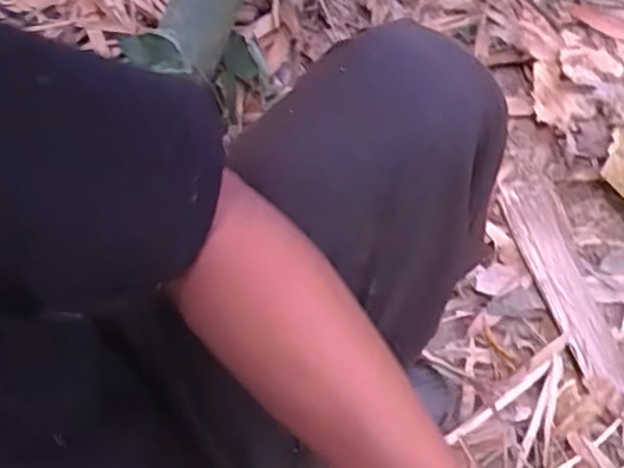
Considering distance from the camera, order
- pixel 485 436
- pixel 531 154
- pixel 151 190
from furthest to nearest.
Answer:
pixel 531 154 → pixel 485 436 → pixel 151 190

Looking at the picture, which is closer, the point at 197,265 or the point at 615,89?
the point at 197,265

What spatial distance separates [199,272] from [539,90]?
66.6 cm

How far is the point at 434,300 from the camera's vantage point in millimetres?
439

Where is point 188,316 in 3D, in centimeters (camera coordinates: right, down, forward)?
(-6.0, 4.0, 34.9)

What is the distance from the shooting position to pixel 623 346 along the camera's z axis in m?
0.80

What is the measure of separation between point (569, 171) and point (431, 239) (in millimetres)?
556

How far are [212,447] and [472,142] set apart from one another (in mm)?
256

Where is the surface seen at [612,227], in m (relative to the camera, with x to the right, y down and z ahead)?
(0.376, -0.008, 0.872)

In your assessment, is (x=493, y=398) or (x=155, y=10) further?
(x=155, y=10)

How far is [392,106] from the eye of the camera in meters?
0.38

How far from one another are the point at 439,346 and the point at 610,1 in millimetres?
561

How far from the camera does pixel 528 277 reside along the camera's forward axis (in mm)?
820

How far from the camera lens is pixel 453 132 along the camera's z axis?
0.38 meters

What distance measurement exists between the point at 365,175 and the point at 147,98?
138 millimetres

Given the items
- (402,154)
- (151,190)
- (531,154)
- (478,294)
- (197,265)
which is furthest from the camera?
(531,154)

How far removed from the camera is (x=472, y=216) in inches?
16.92

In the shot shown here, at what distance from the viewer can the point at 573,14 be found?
0.95 meters

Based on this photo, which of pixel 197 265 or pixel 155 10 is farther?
pixel 155 10

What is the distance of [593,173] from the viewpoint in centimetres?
87.5

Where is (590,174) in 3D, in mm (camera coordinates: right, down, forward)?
(349, -75, 874)

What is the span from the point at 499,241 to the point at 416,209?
471 mm

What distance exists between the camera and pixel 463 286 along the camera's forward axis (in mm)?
819
